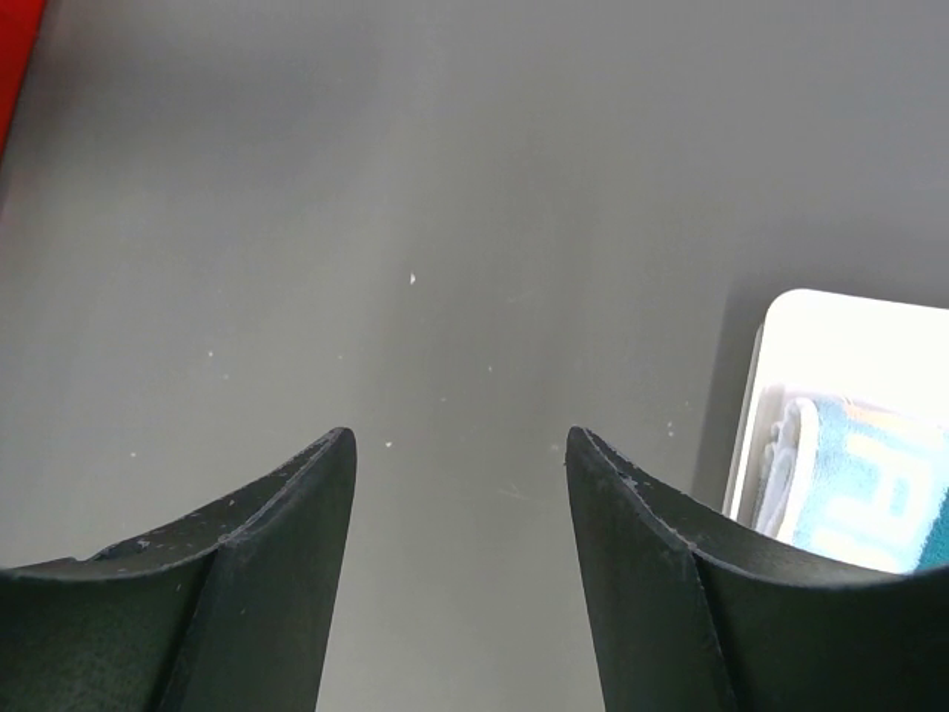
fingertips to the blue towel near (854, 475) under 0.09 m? no
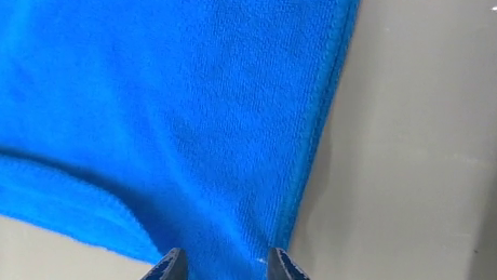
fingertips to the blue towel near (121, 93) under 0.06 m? no
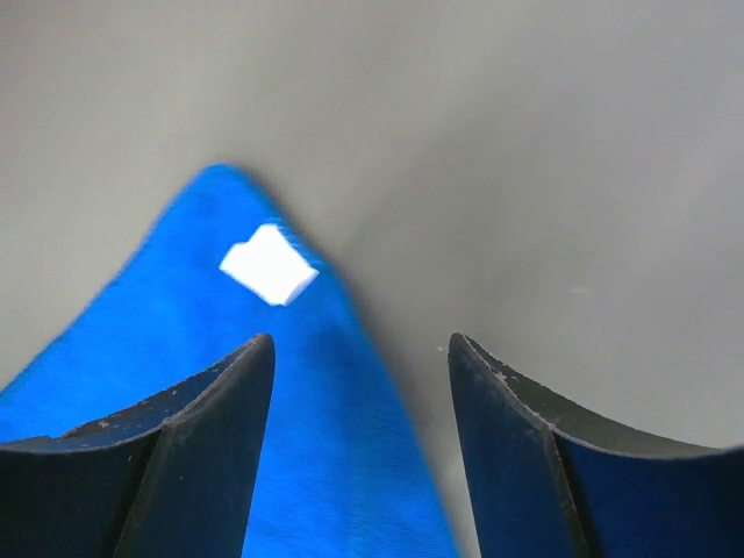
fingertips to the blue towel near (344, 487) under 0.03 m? no
